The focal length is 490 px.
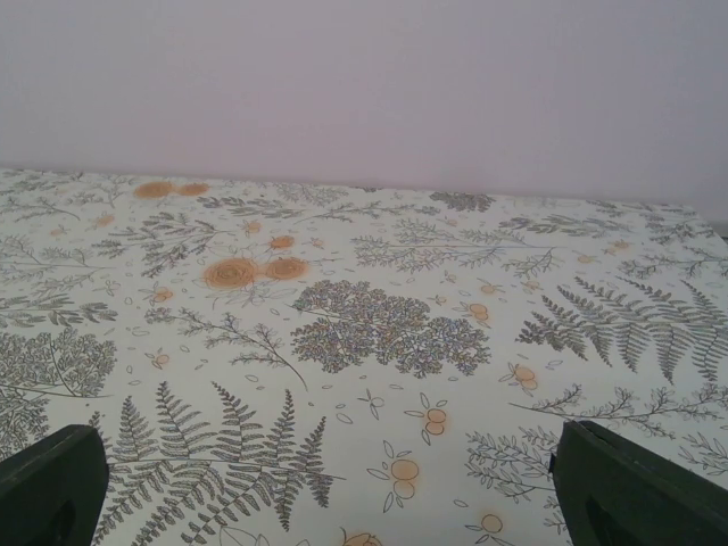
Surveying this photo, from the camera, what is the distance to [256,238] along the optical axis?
0.400 meters

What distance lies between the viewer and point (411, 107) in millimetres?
439

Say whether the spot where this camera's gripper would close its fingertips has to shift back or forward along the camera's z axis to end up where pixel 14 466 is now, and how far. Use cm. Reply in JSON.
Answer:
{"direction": "back", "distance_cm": 2.5}

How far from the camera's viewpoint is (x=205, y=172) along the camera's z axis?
1.641ft

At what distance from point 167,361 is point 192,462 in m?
0.075

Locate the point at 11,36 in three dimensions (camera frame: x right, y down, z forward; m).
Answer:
(-0.338, -0.227, 0.440)

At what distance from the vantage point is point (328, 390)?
26.8cm

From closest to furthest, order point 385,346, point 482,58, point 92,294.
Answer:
point 385,346, point 92,294, point 482,58

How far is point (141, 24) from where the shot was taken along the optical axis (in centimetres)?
42.1

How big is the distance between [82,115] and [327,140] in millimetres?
256

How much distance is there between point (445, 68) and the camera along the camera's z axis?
41.7 centimetres

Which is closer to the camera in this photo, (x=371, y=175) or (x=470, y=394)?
(x=470, y=394)

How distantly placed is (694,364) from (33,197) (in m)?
0.559

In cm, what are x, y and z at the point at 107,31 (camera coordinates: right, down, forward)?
(-23.5, -22.1, 42.7)

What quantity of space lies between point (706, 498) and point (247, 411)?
0.221m

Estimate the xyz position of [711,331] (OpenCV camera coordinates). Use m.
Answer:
(0.213, 0.036, 0.316)

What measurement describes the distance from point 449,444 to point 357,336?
0.089 m

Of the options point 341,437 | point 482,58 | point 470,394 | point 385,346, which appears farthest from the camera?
point 482,58

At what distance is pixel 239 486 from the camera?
0.718 feet

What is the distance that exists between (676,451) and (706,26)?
31.8 cm

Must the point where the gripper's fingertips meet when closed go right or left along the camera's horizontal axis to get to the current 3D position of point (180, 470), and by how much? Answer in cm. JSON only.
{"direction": "left", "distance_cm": 8.1}

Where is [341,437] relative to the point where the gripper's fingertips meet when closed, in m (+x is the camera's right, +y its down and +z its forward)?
(-0.005, 0.048, 0.149)

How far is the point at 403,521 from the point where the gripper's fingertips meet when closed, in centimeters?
13.7

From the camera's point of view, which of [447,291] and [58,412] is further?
[447,291]

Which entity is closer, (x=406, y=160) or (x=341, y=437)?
(x=341, y=437)

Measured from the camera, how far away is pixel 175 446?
23.5 centimetres

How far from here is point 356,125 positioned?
1.491ft
